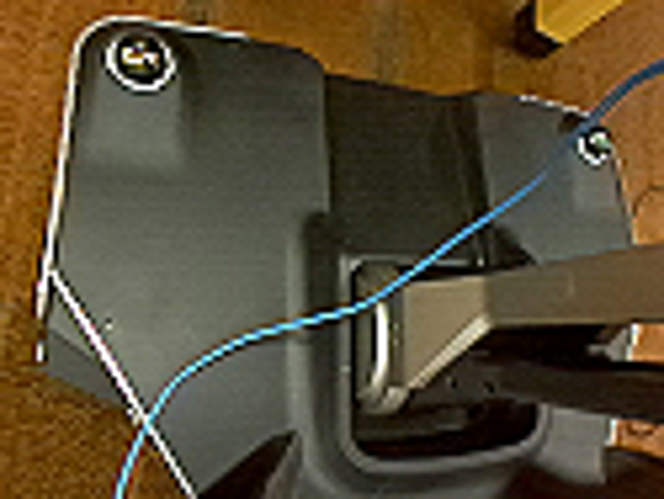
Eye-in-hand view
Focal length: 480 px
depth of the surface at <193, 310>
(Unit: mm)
399 mm.
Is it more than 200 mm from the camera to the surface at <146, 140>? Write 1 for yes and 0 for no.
1
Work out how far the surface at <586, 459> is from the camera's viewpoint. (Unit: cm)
49.5 cm.
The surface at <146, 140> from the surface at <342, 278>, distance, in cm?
20.5 cm.
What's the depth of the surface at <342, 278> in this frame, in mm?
396 mm.
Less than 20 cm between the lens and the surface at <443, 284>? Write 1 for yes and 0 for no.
0
